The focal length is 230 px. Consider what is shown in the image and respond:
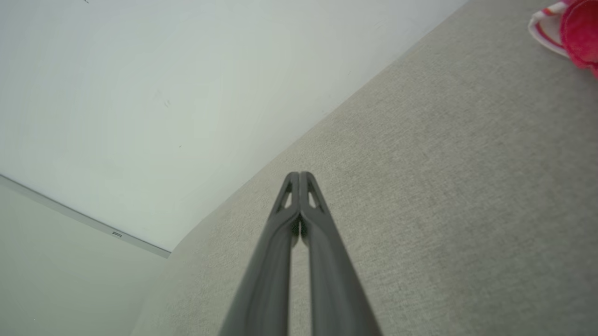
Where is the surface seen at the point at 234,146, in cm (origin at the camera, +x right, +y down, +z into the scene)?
(-18.4, -5.6, 66.4)

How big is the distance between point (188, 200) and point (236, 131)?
0.354 metres

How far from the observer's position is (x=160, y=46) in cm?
51.1

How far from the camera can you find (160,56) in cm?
52.3

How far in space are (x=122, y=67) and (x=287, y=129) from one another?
1.413 ft

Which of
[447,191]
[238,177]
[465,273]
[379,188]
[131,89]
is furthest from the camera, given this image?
[238,177]

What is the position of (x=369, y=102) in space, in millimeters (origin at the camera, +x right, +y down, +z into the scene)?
(102, -90, 325)

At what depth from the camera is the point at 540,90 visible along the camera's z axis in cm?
15.7

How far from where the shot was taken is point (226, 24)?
1.580ft

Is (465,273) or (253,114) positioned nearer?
(465,273)

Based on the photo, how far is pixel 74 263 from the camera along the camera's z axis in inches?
32.59

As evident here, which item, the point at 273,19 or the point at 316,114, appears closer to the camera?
the point at 273,19

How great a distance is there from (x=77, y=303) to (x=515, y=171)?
4.159ft

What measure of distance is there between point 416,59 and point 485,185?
0.717 feet

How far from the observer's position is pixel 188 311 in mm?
350

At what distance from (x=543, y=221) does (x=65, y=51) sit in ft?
2.829

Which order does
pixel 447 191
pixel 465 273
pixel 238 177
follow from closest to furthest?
pixel 465 273 < pixel 447 191 < pixel 238 177

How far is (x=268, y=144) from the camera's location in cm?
65.8

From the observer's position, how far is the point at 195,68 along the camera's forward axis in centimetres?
53.8

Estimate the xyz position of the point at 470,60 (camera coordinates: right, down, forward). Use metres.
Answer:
(0.175, -0.107, 0.225)

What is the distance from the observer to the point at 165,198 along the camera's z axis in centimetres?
80.7

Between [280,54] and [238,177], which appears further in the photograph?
[238,177]

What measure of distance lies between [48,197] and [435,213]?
1250 millimetres
